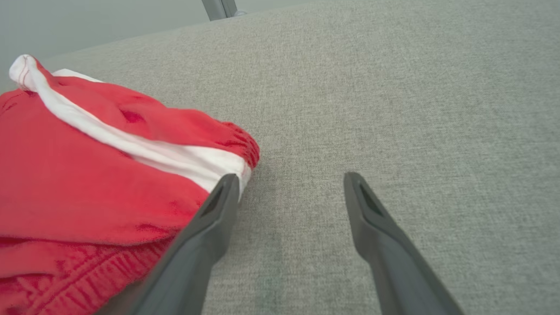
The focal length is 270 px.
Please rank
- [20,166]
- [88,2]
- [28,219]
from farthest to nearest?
[88,2], [20,166], [28,219]

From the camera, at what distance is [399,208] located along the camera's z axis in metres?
0.12

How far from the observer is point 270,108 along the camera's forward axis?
0.18 m

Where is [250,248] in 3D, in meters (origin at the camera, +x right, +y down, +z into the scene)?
(-0.014, 0.043, 0.123)

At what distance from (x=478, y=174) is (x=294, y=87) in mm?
120

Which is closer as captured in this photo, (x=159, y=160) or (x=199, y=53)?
(x=159, y=160)

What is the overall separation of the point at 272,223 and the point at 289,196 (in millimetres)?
16

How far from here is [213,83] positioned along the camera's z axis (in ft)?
0.68

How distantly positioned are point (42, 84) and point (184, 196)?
0.17 meters

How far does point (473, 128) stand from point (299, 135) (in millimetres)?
95

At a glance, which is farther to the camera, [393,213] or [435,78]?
[435,78]

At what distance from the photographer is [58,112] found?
6.67 inches

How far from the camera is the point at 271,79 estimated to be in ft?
0.65

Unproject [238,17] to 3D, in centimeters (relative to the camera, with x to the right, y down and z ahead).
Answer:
(-4.8, -16.4, 30.8)

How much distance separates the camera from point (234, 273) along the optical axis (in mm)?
118

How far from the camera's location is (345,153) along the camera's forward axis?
145 mm

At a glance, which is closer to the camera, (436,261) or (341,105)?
(436,261)

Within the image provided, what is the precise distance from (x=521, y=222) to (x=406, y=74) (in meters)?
0.11

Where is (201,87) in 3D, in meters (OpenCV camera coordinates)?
(-0.062, -0.055, 0.208)

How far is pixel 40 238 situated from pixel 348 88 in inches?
7.22

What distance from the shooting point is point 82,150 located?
5.87 inches

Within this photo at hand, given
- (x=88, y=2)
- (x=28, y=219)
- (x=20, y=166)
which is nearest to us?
(x=28, y=219)

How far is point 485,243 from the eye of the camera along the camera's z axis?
0.11 m
